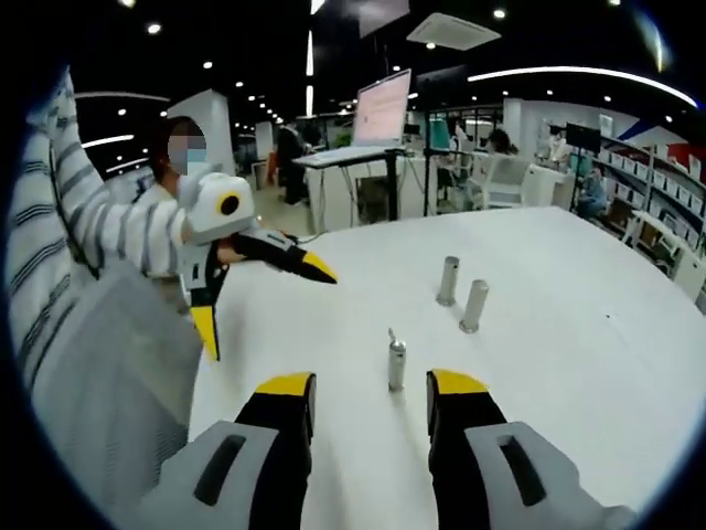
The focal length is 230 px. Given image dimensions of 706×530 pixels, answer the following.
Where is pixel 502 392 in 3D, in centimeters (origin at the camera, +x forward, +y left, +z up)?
(17.6, -13.5, -11.9)

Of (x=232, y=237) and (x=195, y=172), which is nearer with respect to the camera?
(x=195, y=172)

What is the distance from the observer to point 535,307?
0.883 ft

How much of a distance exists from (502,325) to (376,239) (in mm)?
309

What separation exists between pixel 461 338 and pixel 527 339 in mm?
90

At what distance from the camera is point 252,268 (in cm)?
41.4

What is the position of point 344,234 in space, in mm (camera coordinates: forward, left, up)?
(516, 43, 79)

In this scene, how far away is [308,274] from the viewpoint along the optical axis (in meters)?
0.262

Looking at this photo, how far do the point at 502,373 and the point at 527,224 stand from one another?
0.531m

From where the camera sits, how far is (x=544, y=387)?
16.6 cm

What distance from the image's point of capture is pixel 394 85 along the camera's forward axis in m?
0.516

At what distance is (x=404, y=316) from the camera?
11.28 inches

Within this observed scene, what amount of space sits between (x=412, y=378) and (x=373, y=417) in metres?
0.056

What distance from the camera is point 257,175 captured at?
14.327 feet

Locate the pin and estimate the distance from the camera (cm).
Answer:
(396,360), 17.1 cm

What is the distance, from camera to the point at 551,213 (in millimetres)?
647

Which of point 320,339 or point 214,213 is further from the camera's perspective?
point 320,339

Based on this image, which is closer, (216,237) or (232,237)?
(216,237)
